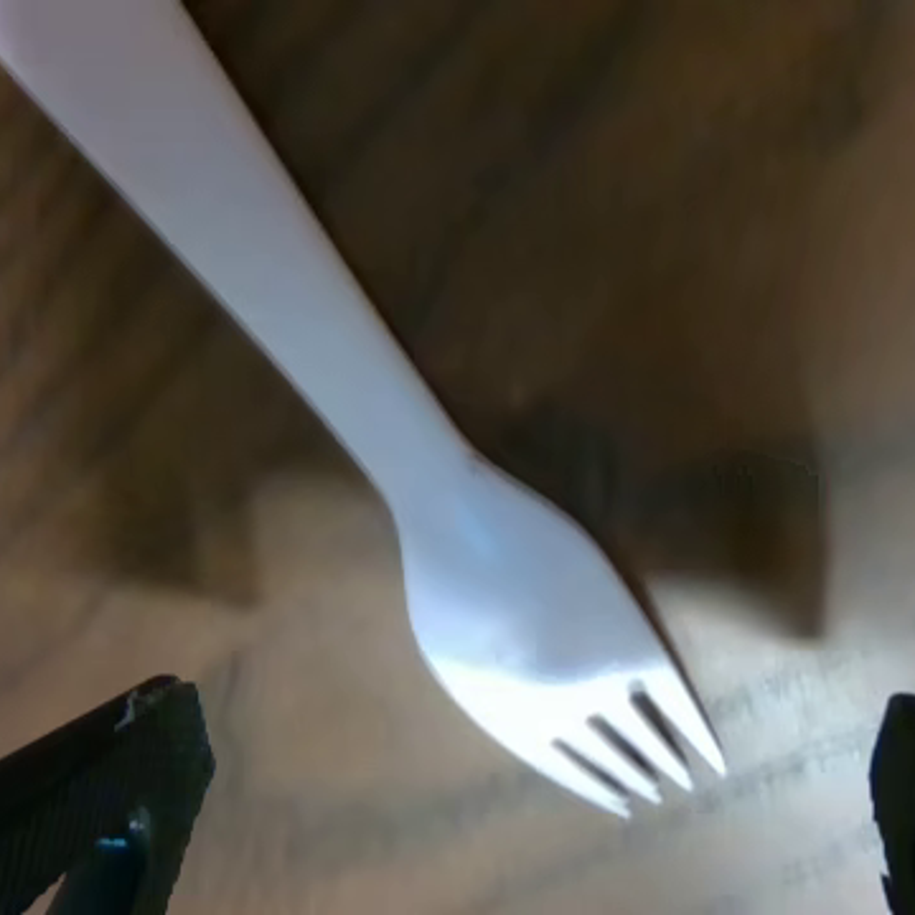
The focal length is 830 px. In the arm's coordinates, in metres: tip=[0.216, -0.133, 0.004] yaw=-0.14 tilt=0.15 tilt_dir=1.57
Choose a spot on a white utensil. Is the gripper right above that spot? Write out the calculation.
White utensil: at (545, 651)
Where the gripper would land: (530, 683)
Offset right in the image: about 0.001 m
Offset up in the image: about 0.004 m
Image right, in the arm's axes = (cos(yaw), sin(yaw)) = (cos(-0.14), sin(-0.14)) = (0.990, -0.140)
Image up, in the arm's axes = (-sin(yaw), cos(yaw)) = (0.140, 0.990)
Move = offset right * image right + offset up * image up = 0.001 * (0.990, -0.140) + 0.004 * (0.140, 0.990) = (0.002, 0.004) m
New position = tip + move = (0.216, -0.133) + (0.002, 0.004) = (0.218, -0.129) m
Length of the move = sqrt(0.002^2 + 0.004^2) = 0.004 m
Lined up (within 0.02 m)? 0.004 < 0.02, so yes
